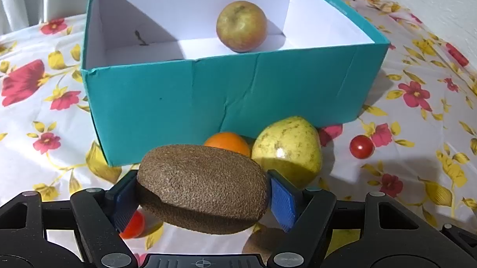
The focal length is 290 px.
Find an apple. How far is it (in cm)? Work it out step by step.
Pixel: (241, 25)
Edge pixels: (215, 26), (267, 26)
Size in pixels = 267 − 215 = 52 px
Physical size ≈ 7.0 cm
Distance from the camera = focal length × physical size ÷ size in pixels = 290 × 7.0 ÷ 52 = 39.0 cm
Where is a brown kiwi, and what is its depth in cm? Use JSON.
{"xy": [201, 187], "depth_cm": 11.9}
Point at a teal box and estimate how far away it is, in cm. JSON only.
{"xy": [221, 97], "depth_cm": 22.7}
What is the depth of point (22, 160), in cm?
25.0
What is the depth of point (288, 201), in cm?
10.7
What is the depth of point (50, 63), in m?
0.364
